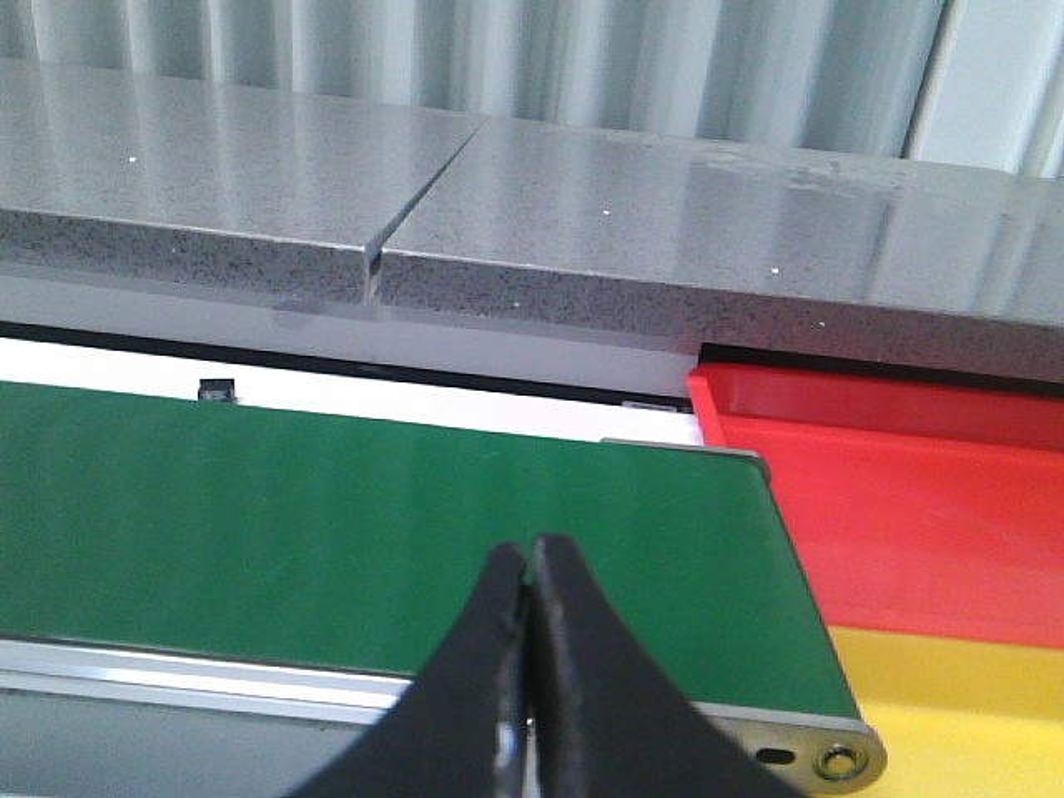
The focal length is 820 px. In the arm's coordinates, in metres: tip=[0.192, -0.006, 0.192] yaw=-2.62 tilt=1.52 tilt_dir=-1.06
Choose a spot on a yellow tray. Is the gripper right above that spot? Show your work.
Yellow tray: pixel (966, 714)
Where the gripper would land: below the picture
Gap right in the picture ≈ 0.185 m
Gap up in the picture ≈ 0.161 m
Picture right, in the arm's axes = (cos(yaw), sin(yaw)) = (cos(-2.62), sin(-2.62)) = (-0.867, -0.498)
Picture up, in the arm's axes = (-sin(yaw), cos(yaw)) = (0.498, -0.867)
Move = gap right × picture right + gap up × picture up = 0.185 × (-0.867, -0.498) + 0.161 × (0.498, -0.867) = (-0.080, -0.232) m
Target = tip + move = (0.192, -0.006) + (-0.080, -0.232) = (0.112, -0.238) m
Distance to move = √((-0.080)² + (-0.232)²) = 0.245 m
Lined up (within 0.02 m)? 0.245 ≥ 0.02, so no
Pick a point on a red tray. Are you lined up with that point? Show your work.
Red tray: pixel (918, 491)
Where the gripper would land: below the picture
Gap right in the picture ≈ 0.237 m
Gap up in the picture ≈ 0.331 m
Picture right, in the arm's axes = (cos(yaw), sin(yaw)) = (cos(-2.62), sin(-2.62)) = (-0.867, -0.498)
Picture up, in the arm's axes = (-sin(yaw), cos(yaw)) = (0.498, -0.867)
Move = gap right × picture right + gap up × picture up = 0.237 × (-0.867, -0.498) + 0.331 × (0.498, -0.867) = (-0.041, -0.405) m
Target = tip + move = (0.192, -0.006) + (-0.041, -0.405) = (0.151, -0.411) m
Distance to move = √((-0.041)² + (-0.405)²) = 0.407 m
Lined up (within 0.02 m)? 0.407 ≥ 0.02, so no
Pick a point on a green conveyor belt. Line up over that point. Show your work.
Green conveyor belt: pixel (250, 532)
Where the gripper would land: below the picture
Gap right in the picture ≈ -0.099 m
Gap up in the picture ≈ 0.156 m
Picture right, in the arm's axes = (cos(yaw), sin(yaw)) = (cos(-2.62), sin(-2.62)) = (-0.867, -0.498)
Picture up, in the arm's axes = (-sin(yaw), cos(yaw)) = (0.498, -0.867)
Move = gap right × picture right + gap up × picture up = -0.099 × (-0.867, -0.498) + 0.156 × (0.498, -0.867) = (0.164, -0.086) m
Target = tip + move = (0.192, -0.006) + (0.164, -0.086) = (0.356, -0.092) m
Distance to move = √(0.164² + (-0.086)²) = 0.185 m
Lined up already (within 0.02 m)? 0.185 ≥ 0.02, so no
